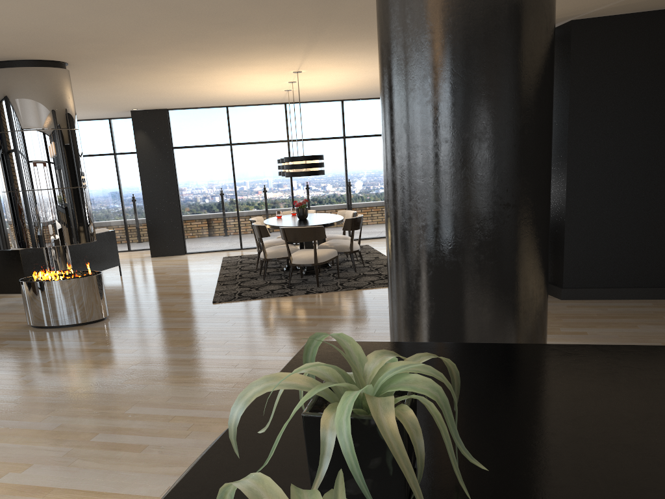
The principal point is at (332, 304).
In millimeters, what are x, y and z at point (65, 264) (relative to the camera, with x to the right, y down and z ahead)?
(-2940, -444, 6307)

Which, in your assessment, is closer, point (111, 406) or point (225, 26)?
point (111, 406)

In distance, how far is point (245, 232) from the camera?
37.5ft

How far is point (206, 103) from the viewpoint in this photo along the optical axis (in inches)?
403

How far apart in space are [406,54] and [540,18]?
0.60 meters

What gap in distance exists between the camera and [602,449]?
0.95 meters

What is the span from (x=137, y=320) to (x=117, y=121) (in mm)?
6996

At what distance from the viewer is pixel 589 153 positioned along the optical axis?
568 cm

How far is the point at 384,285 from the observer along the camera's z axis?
727 centimetres

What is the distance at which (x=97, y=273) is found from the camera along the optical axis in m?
6.49

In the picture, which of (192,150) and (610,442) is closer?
(610,442)

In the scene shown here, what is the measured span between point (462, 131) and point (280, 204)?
9.29m

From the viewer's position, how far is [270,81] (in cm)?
811

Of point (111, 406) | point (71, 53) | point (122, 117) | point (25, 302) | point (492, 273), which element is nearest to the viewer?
point (492, 273)

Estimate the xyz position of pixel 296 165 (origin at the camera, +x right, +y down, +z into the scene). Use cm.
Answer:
(-47, -181, 745)

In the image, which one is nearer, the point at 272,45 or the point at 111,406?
the point at 111,406

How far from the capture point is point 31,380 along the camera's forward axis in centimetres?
468

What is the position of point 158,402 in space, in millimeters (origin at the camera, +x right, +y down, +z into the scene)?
(-1228, 692, 4051)

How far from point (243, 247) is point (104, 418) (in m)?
7.89

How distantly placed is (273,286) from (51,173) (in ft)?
9.73

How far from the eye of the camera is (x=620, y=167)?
5649 millimetres

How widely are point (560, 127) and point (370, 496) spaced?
5926 mm

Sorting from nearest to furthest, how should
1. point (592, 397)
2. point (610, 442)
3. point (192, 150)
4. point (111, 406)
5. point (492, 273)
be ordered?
point (610, 442) < point (592, 397) < point (492, 273) < point (111, 406) < point (192, 150)
